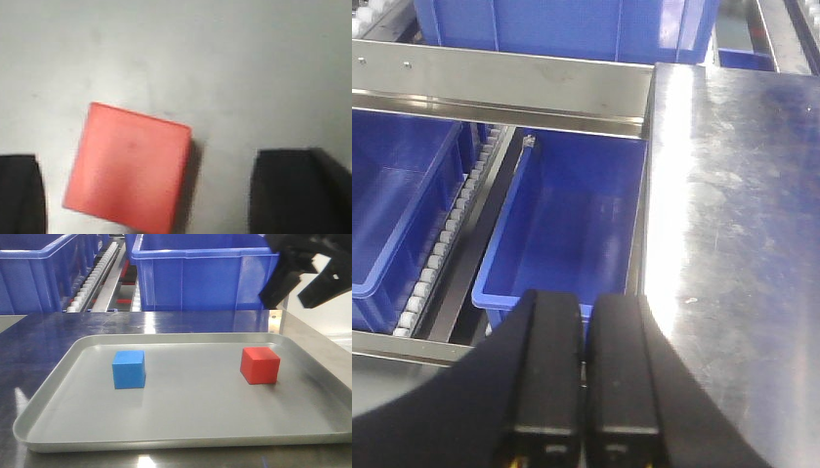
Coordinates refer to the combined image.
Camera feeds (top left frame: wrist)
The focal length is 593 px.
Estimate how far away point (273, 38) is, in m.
0.24
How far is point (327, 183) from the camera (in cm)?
10.0
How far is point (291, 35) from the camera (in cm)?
24.3
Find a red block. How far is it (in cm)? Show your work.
Position in the image: (127, 168)
Endpoints: (120, 225), (151, 116)
Span in pixels = √((151 − 120)² + (225 − 116)²) = 113 px
Actual span ≈ 3.6 cm
Depth = focal length × actual span / span in pixels = 593 × 3.6 / 113 = 18.9 cm
